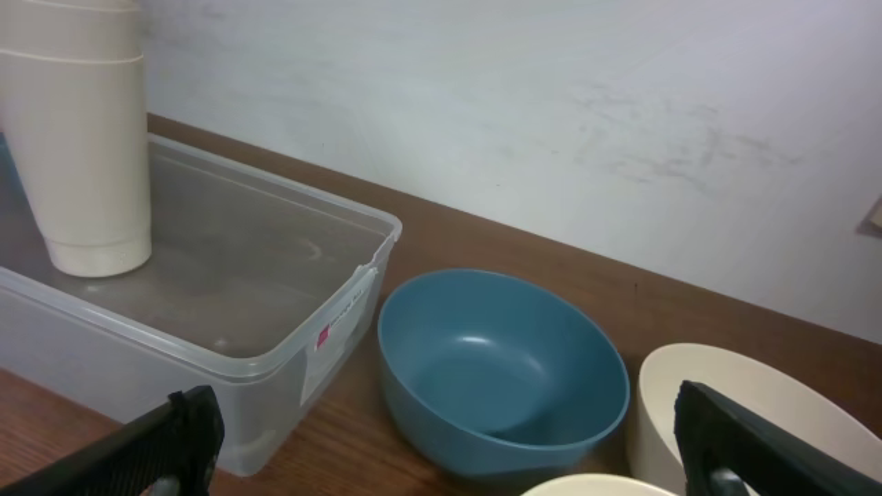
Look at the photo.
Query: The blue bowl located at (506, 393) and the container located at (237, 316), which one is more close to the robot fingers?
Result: Nearer: the blue bowl
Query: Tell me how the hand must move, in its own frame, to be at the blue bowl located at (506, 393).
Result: 0.052 m right; 0.175 m down; 0.195 m forward
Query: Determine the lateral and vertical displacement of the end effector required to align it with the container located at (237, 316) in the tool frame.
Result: 0.161 m left; 0.128 m down
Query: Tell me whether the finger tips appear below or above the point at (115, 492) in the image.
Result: Above
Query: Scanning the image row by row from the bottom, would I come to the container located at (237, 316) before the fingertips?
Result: No
